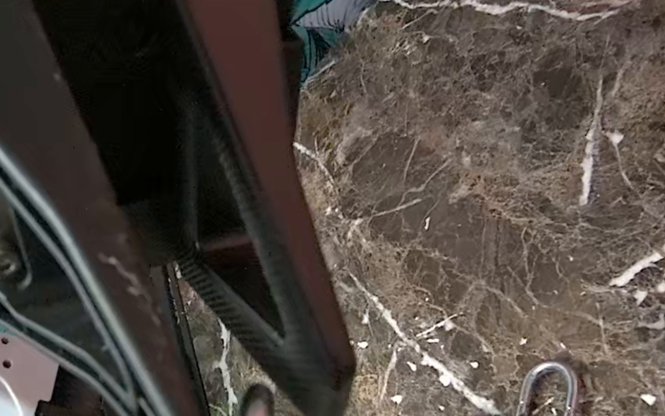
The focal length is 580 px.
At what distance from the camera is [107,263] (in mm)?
76

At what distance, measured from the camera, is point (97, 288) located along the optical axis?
74 millimetres

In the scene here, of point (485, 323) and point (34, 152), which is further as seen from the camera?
point (485, 323)

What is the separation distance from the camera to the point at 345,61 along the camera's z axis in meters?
0.635

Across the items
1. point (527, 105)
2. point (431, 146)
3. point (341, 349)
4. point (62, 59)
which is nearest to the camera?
point (341, 349)

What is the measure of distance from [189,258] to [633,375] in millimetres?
261

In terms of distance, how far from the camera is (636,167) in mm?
364

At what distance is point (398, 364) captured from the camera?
0.399 m

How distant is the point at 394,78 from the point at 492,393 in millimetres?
305

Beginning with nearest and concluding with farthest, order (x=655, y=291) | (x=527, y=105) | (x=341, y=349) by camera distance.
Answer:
(x=341, y=349) < (x=655, y=291) < (x=527, y=105)

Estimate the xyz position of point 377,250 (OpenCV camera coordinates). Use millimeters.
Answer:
(33, 35, 470)

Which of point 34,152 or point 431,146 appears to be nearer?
point 34,152

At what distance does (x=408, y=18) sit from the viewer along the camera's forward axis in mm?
595

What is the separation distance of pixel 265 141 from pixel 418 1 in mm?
534

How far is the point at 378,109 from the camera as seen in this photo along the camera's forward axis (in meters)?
0.559

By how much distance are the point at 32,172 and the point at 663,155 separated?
355 mm

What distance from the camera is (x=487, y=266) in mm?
394

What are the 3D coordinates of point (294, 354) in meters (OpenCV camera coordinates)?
(-0.006, 0.021, 0.085)

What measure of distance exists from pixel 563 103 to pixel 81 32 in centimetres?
37.0

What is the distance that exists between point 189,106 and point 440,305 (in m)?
0.313

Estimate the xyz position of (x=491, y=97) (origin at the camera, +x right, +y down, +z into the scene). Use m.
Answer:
(0.112, -0.071, 0.469)

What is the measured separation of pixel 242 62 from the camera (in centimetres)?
10.5
